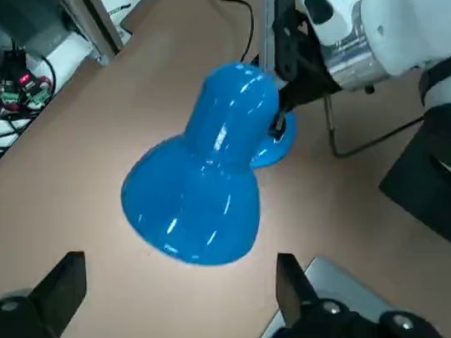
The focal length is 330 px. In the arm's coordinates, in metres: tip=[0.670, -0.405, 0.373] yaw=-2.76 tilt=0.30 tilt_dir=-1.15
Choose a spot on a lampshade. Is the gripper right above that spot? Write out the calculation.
Lampshade: at (203, 198)
Going straight down, the gripper lands at: (191, 243)
Offset right in the image ≈ 0.009 m
Offset up in the image ≈ 0.031 m
Image right, in the arm's axes = (cos(yaw), sin(yaw)) = (cos(-2.76), sin(-2.76)) = (-0.928, -0.372)
Image up, in the arm's axes = (-sin(yaw), cos(yaw)) = (0.372, -0.928)
Move = offset right × image right + offset up × image up = 0.009 × (-0.928, -0.372) + 0.031 × (0.372, -0.928) = (0.003, -0.032) m
Goal = tip + move = (0.670, -0.405) + (0.003, -0.032) = (0.673, -0.437) m
Distance to move = √(0.003² + (-0.032)²) = 0.032 m
Lined up (within 0.02 m)? 0.032 ≥ 0.02, so no
